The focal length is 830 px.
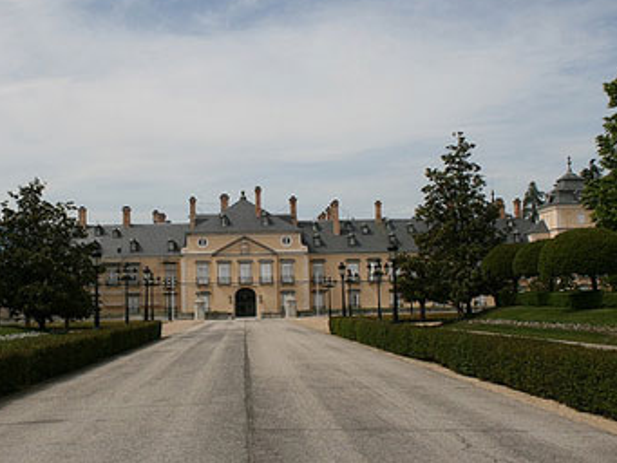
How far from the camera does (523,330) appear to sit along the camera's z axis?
3499cm

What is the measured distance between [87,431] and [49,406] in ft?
11.0

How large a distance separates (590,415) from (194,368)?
11.7 meters

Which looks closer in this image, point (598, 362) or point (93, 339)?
point (598, 362)

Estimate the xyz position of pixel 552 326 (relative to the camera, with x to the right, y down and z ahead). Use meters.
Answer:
(10.02, 3.91, 35.20)

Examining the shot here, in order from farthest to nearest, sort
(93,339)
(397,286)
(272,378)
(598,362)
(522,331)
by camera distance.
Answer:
(397,286), (522,331), (93,339), (272,378), (598,362)

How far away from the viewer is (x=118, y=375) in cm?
1977

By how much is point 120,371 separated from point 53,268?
24.5 metres

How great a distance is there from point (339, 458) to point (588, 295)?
33.3m

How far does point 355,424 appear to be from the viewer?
11288 mm

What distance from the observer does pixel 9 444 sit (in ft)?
32.4

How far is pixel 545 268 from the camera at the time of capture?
39020mm

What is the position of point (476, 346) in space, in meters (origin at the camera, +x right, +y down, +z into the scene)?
(3.52, 2.42, 17.88)

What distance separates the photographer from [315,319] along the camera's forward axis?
73868mm

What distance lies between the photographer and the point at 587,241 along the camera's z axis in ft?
121

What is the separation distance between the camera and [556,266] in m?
38.0

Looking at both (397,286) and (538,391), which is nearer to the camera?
(538,391)

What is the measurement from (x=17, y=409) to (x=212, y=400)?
3.21 metres

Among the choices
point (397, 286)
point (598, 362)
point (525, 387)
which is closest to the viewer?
point (598, 362)

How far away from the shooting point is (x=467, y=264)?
4035cm

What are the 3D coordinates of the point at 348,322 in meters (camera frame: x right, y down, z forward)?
(1.79, 4.19, 38.46)

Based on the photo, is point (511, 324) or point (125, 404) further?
point (511, 324)

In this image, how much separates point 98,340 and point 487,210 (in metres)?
22.3
